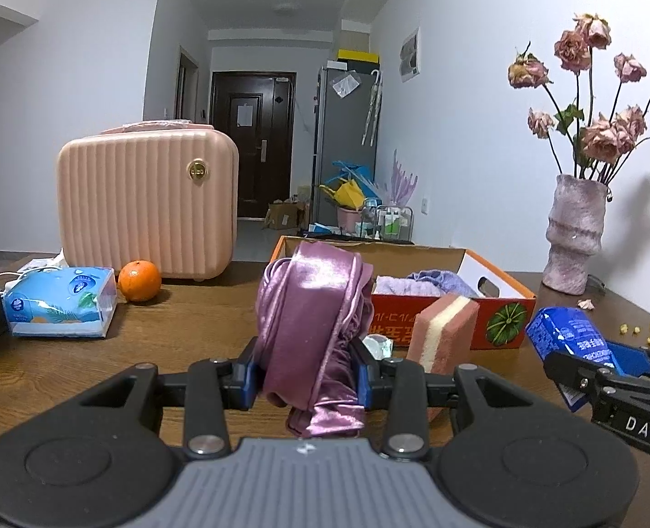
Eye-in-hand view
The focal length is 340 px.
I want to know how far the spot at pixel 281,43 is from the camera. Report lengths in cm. 397.6 centimeters.
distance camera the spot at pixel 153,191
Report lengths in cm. 45.1 centimeters.
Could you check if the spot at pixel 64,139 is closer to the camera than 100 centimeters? No.
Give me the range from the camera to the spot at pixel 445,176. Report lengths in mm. 1677 millimeters.
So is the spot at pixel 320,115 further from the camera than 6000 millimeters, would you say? No.
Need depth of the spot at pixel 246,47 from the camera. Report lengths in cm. 400.0 centimeters.
